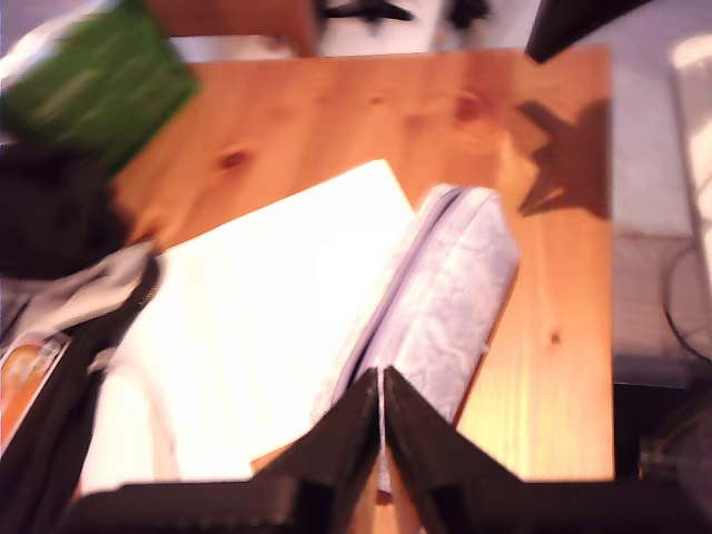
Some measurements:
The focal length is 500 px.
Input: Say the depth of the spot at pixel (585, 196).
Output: 39.6 centimeters
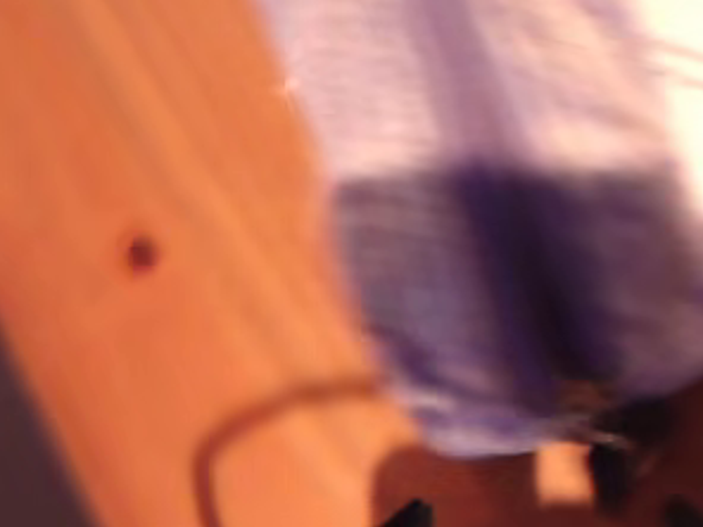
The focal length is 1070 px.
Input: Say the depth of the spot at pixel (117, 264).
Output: 22.7 centimeters
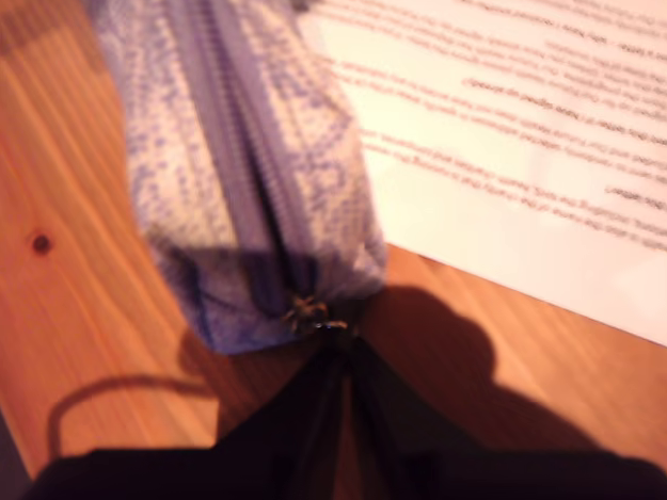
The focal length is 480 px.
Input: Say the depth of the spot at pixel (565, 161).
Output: 15.4 centimeters
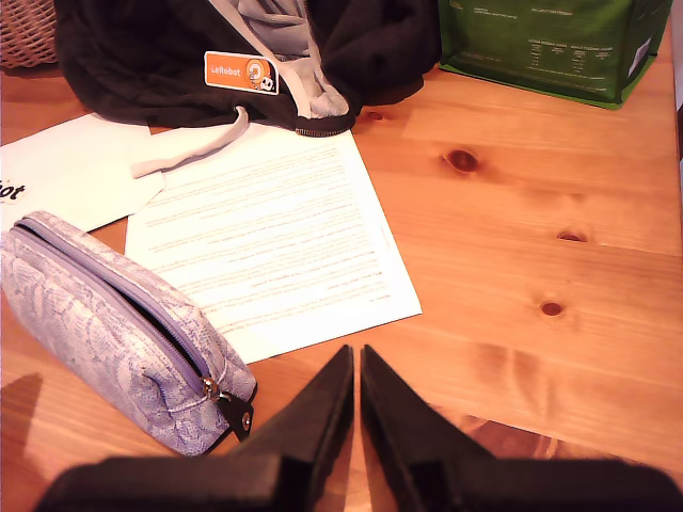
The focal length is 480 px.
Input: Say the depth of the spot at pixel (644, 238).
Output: 31.4 centimeters
